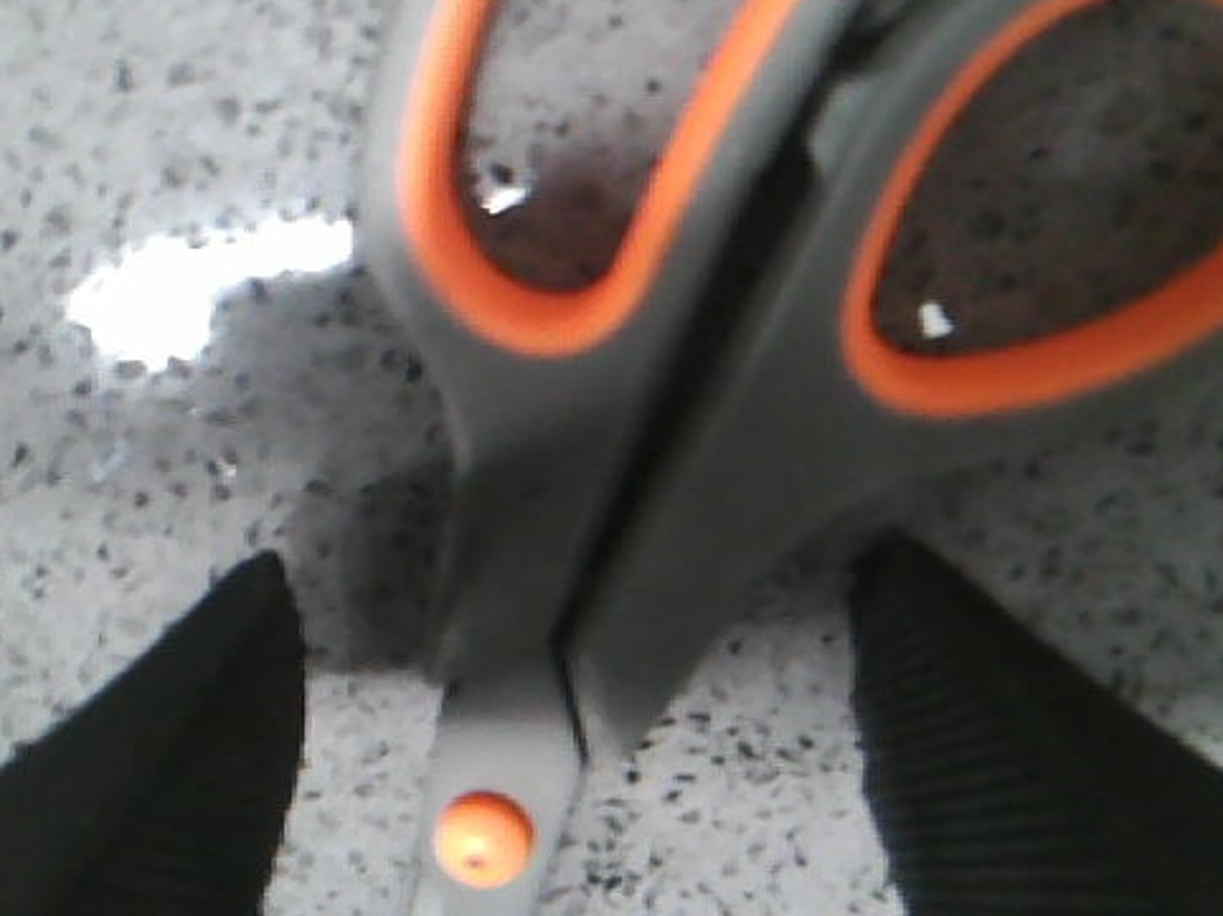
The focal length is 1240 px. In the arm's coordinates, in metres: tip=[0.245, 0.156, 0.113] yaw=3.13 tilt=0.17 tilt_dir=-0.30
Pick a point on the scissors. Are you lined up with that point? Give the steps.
Scissors: at (668, 419)
Where the gripper would land: (598, 641)
Gap right in the picture ~ 0.008 m
Gap up in the picture ~ 0.023 m
Picture right, in the arm's axes = (cos(yaw), sin(yaw)) = (cos(3.13), sin(3.13)) = (-1.000, 0.012)
Picture up, in the arm's axes = (-sin(yaw), cos(yaw)) = (-0.012, -1.000)
Move = gap right * picture right + gap up * picture up = 0.008 * (-1.000, 0.012) + 0.023 * (-0.012, -1.000) = (-0.008, -0.023) m
New position = tip + move = (0.245, 0.156) + (-0.008, -0.023) = (0.237, 0.133) m
Distance to move = sqrt((-0.008)**2 + (-0.023)**2) = 0.024 m
Lined up (within 0.02 m)? 0.024 >= 0.02, so no
